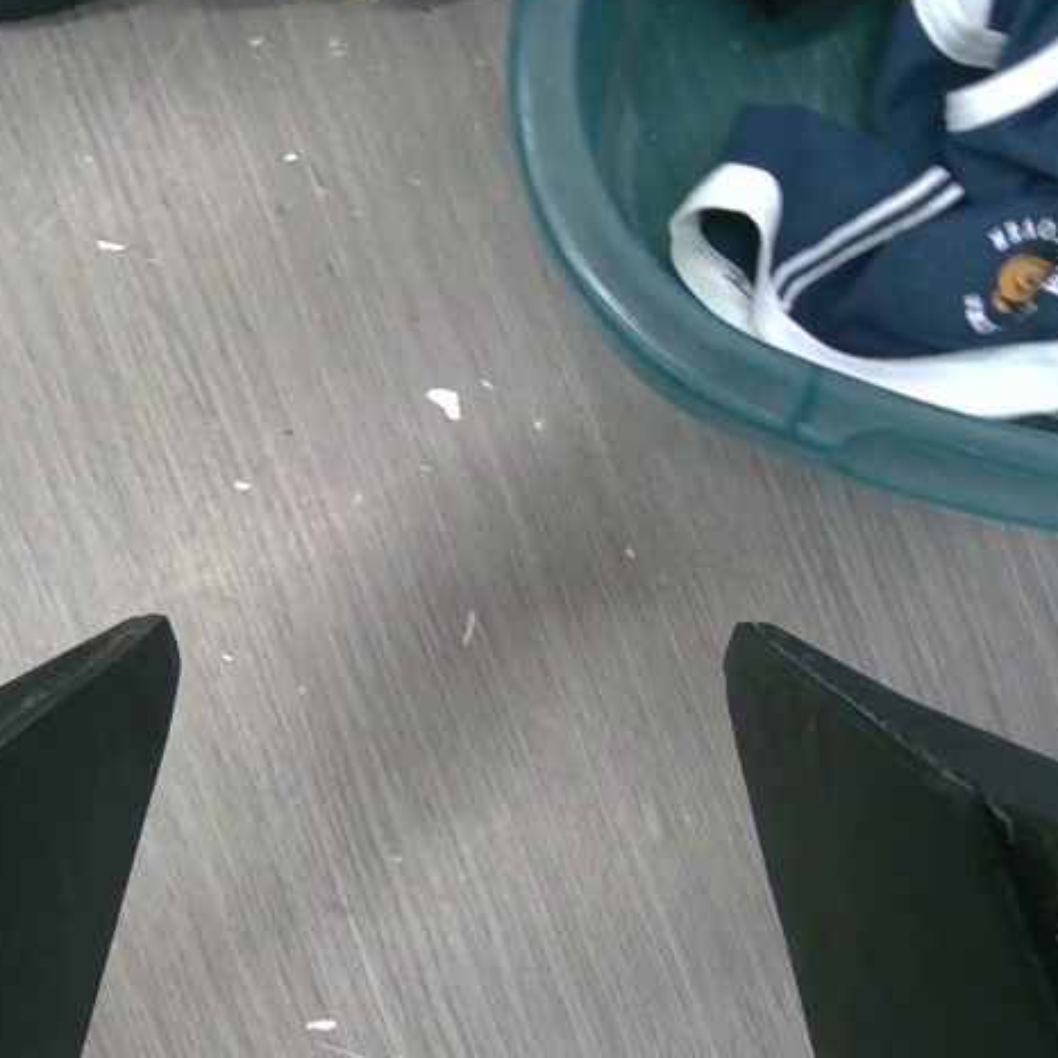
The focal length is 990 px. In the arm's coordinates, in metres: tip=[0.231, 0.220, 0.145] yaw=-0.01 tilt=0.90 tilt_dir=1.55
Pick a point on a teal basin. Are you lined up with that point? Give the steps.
Teal basin: at (652, 53)
Spot straight below the gripper: (442, 601)
Offset right in the picture ~ 0.060 m
Offset up in the picture ~ 0.156 m
Picture right, in the arm's axes = (cos(yaw), sin(yaw)) = (cos(-0.01), sin(-0.01)) = (1.000, -0.010)
Picture up, in the arm's axes = (-sin(yaw), cos(yaw)) = (0.010, 1.000)
Move = offset right * picture right + offset up * picture up = 0.060 * (1.000, -0.010) + 0.156 * (0.010, 1.000) = (0.062, 0.155) m
Target = tip + move = (0.231, 0.220) + (0.062, 0.155) = (0.293, 0.375) m
Distance to move = sqrt(0.062**2 + 0.155**2) = 0.167 m
Lined up (within 0.02 m)? 0.167 >= 0.02, so no
